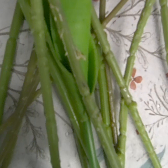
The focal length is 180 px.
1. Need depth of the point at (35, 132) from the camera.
~10.7 cm
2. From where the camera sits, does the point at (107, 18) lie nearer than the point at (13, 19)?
No
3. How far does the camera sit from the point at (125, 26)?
~12.6 cm
